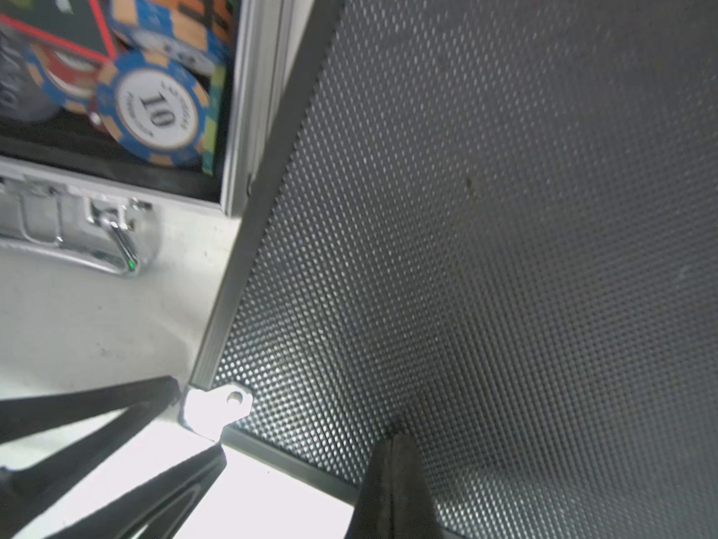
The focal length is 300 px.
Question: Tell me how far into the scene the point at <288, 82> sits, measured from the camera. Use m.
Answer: The point at <288, 82> sits about 0.084 meters away.

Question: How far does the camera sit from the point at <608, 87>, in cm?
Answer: 8.6 centimeters.

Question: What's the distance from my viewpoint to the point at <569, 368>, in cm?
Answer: That's 9.8 centimeters.

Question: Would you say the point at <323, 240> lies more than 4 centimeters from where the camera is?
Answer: Yes

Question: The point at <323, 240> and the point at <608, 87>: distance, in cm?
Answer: It comes to 9.0 centimeters.

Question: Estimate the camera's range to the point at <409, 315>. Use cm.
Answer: Roughly 9.3 centimeters from the viewpoint.

